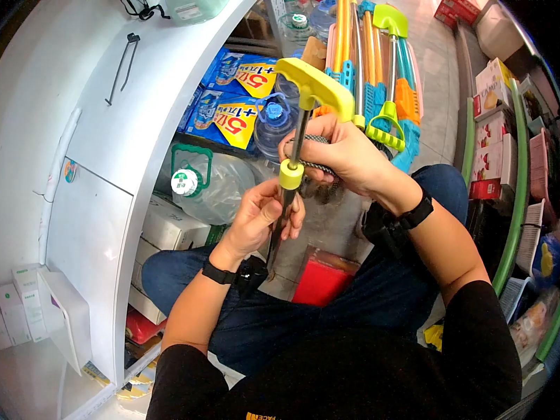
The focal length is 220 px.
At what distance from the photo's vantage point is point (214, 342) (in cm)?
41.2

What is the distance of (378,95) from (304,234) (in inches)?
25.03

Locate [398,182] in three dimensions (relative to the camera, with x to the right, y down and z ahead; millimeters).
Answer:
(138, -33, 223)

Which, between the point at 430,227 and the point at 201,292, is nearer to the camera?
the point at 430,227

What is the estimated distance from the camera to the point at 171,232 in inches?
22.23

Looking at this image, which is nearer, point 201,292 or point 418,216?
point 418,216

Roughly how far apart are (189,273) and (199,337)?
14.2 centimetres

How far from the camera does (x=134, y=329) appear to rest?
56.6 centimetres

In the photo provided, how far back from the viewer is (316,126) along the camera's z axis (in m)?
0.22

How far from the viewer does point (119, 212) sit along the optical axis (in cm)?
37.3

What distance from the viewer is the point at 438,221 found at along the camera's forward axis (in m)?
0.23

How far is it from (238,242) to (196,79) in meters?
0.37

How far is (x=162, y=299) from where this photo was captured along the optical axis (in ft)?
1.26

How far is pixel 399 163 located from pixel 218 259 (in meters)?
0.35

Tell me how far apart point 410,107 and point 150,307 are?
3.025 ft

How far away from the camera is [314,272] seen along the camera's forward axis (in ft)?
1.88

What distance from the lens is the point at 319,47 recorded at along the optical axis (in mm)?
495

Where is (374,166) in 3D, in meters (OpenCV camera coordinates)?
(0.104, -0.049, 0.217)

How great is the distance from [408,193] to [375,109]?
22.1 centimetres

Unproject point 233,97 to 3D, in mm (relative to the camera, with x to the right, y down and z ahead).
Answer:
(-176, -453, 761)
